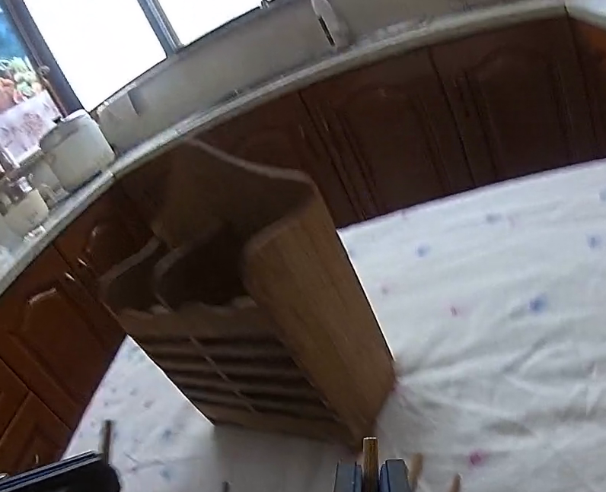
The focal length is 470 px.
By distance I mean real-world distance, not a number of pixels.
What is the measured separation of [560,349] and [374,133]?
0.935 m

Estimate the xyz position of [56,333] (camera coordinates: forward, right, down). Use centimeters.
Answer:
(106.9, -63.4, 18.7)

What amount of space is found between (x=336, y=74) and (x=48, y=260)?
2.759ft

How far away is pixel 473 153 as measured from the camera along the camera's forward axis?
3.447ft

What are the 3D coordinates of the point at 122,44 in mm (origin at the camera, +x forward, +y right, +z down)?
(1759, -766, -883)

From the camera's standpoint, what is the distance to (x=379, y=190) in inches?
45.99

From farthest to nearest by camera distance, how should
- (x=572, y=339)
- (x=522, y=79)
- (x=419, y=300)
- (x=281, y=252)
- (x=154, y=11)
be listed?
1. (x=154, y=11)
2. (x=522, y=79)
3. (x=419, y=300)
4. (x=572, y=339)
5. (x=281, y=252)

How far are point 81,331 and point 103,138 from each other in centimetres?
85.8

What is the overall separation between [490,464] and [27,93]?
7.261 feet

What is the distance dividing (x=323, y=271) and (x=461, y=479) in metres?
0.117

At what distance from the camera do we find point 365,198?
1.188m

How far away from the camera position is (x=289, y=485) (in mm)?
232

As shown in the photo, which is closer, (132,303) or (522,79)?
(132,303)

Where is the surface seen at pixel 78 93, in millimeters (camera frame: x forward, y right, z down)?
(1928, -1037, -750)

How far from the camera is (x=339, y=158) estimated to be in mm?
1153

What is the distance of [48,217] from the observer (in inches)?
54.69

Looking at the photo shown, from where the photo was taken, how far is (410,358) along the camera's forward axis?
271 millimetres

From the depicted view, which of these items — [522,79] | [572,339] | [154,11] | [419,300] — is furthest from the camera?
[154,11]

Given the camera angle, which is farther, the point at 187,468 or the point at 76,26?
the point at 76,26

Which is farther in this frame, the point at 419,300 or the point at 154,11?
the point at 154,11

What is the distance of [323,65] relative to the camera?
107.8 cm

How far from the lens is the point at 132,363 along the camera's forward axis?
44.2 centimetres

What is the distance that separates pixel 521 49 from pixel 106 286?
97.3 centimetres
